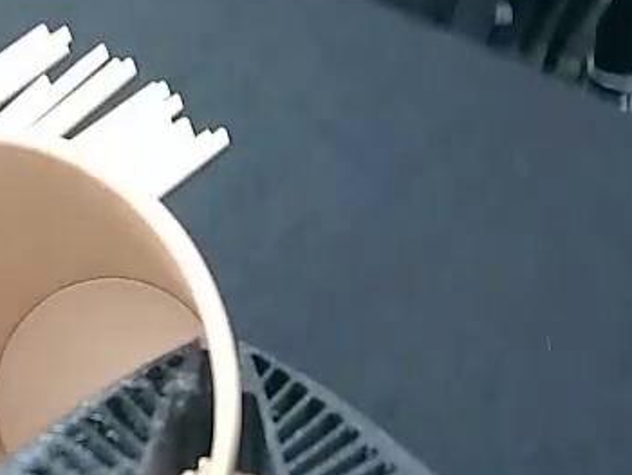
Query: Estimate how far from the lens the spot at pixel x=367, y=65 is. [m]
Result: 0.495
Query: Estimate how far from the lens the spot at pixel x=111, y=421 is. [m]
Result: 0.108
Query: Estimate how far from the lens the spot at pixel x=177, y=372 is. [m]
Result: 0.123
